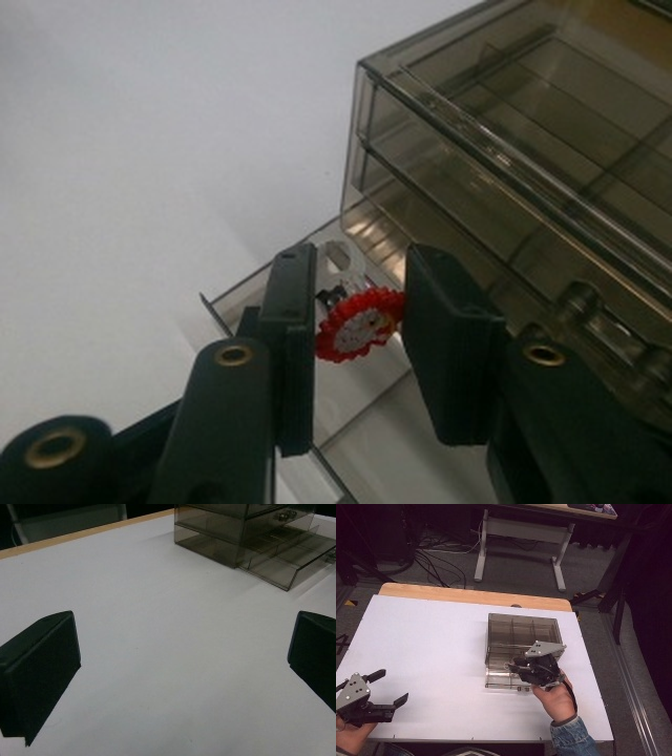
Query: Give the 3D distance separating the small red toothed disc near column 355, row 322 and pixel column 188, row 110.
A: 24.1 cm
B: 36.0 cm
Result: A: 24.1 cm
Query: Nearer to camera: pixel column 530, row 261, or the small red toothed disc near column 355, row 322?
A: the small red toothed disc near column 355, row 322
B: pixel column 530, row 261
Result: A: the small red toothed disc near column 355, row 322
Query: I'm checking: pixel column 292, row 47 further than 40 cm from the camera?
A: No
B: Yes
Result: A: No
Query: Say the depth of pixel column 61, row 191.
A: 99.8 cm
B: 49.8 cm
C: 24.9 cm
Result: C: 24.9 cm
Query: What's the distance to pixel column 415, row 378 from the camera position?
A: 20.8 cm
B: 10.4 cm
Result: A: 20.8 cm
